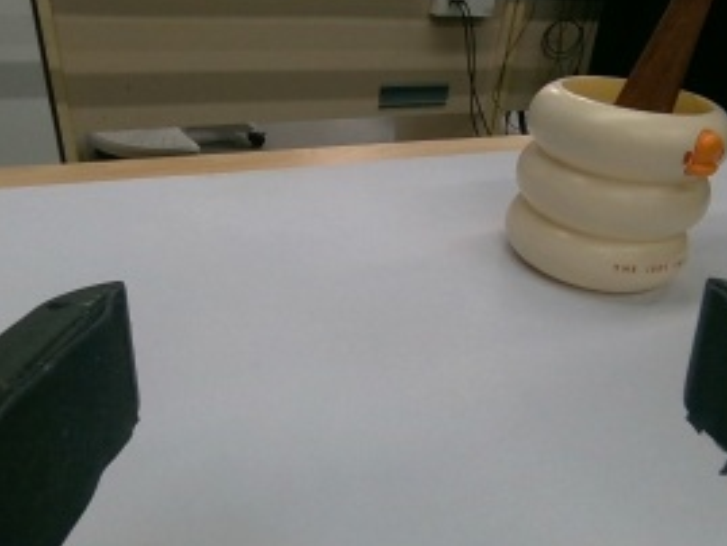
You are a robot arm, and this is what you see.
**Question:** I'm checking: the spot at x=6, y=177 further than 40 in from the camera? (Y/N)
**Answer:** N

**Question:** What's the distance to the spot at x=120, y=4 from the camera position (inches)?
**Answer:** 48.2 in

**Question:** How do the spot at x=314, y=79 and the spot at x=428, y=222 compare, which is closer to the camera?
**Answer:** the spot at x=428, y=222

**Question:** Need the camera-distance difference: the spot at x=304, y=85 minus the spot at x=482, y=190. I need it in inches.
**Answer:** 41.2 in

